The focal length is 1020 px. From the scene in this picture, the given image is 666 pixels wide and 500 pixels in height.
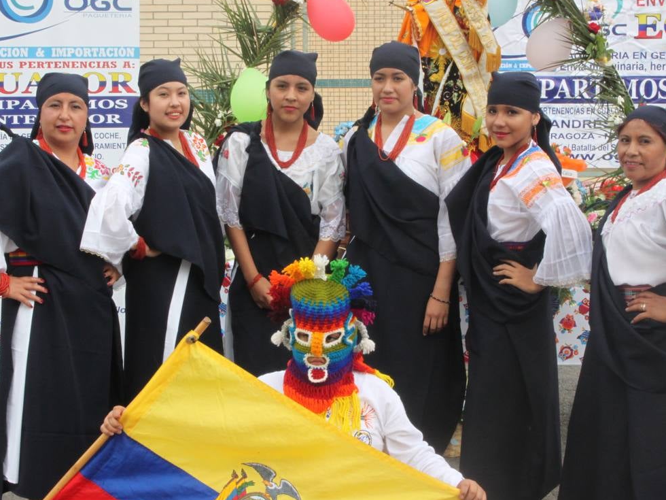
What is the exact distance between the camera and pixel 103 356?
13.6 feet

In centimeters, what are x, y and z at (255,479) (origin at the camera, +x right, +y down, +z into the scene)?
(-25, 73, 322)

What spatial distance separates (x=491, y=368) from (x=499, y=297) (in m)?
0.30

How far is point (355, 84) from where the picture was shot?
34.7ft

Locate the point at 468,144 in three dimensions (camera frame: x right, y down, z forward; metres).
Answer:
(0.70, -0.55, 5.29)

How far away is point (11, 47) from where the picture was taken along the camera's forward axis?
5390mm

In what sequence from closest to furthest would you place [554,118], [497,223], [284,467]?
[284,467] < [497,223] < [554,118]

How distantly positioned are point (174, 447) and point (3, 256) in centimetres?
119

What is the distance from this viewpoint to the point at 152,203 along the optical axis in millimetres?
4112

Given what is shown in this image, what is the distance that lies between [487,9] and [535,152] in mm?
1541

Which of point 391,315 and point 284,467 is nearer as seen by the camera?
point 284,467

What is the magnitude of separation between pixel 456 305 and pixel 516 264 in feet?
1.66

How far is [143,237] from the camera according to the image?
13.5 ft

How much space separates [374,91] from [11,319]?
1.80m

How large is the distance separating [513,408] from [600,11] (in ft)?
7.71

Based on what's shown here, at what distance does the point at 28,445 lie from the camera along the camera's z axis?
3978 millimetres

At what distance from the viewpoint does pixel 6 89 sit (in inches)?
213

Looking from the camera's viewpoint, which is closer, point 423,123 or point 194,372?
point 194,372

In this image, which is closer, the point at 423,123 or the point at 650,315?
the point at 650,315

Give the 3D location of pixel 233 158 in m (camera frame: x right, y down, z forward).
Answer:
(-0.44, -0.40, 4.46)

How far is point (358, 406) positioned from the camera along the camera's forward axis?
339 centimetres

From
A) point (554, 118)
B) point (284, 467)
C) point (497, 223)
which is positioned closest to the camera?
point (284, 467)

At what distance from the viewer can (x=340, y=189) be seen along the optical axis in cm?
449
